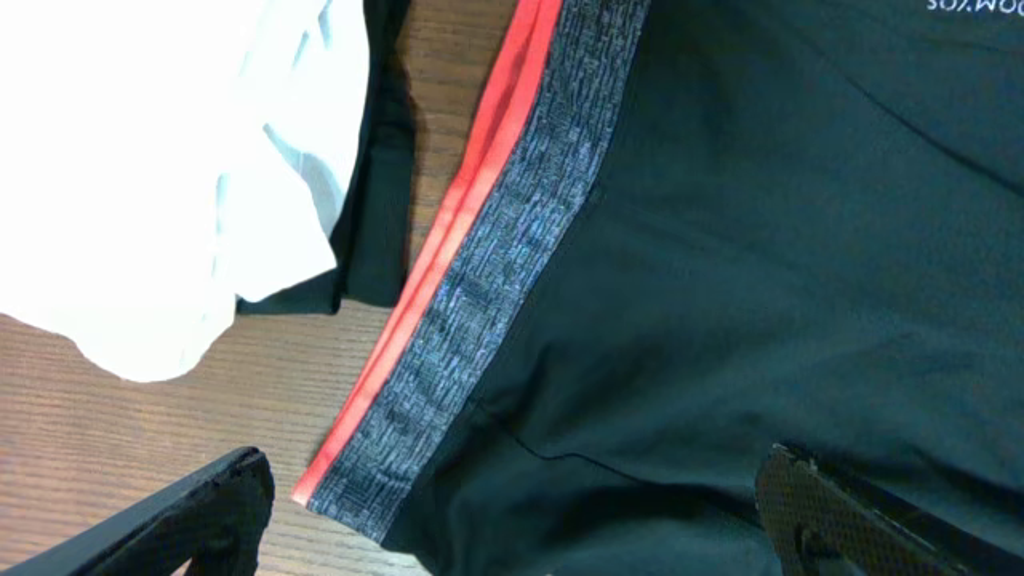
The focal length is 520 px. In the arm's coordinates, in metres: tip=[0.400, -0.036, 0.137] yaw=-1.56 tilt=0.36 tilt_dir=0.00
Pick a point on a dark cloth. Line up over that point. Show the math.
Dark cloth: pixel (372, 231)
Spot straight below the gripper: (514, 332)
Gap right in the picture ≈ -0.059 m
Gap up in the picture ≈ 0.046 m
Picture right, in the arm's axes = (cos(yaw), sin(yaw)) = (cos(-1.56), sin(-1.56)) = (0.011, -1.000)
Picture up, in the arm's axes = (-sin(yaw), cos(yaw)) = (1.000, 0.011)
Move = gap right × picture right + gap up × picture up = -0.059 × (0.011, -1.000) + 0.046 × (1.000, 0.011) = (0.045, 0.060) m
New position = tip + move = (0.400, -0.036) + (0.045, 0.060) = (0.445, 0.024) m
Distance to move = √(0.045² + 0.060²) = 0.075 m
Lined up before the move (within 0.02 m)? 0.075 ≥ 0.02, so no
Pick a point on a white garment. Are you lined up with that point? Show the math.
White garment: pixel (162, 221)
Spot straight below the gripper: (514, 332)
Gap right in the picture ≈ -0.115 m
Gap up in the picture ≈ 0.048 m
Picture right, in the arm's axes = (cos(yaw), sin(yaw)) = (cos(-1.56), sin(-1.56)) = (0.011, -1.000)
Picture up, in the arm's axes = (-sin(yaw), cos(yaw)) = (1.000, 0.011)
Move = gap right × picture right + gap up × picture up = -0.115 × (0.011, -1.000) + 0.048 × (1.000, 0.011) = (0.047, 0.116) m
New position = tip + move = (0.400, -0.036) + (0.047, 0.116) = (0.447, 0.080) m
Distance to move = √(0.047² + 0.116²) = 0.125 m
Lined up (within 0.02 m)? 0.125 ≥ 0.02, so no
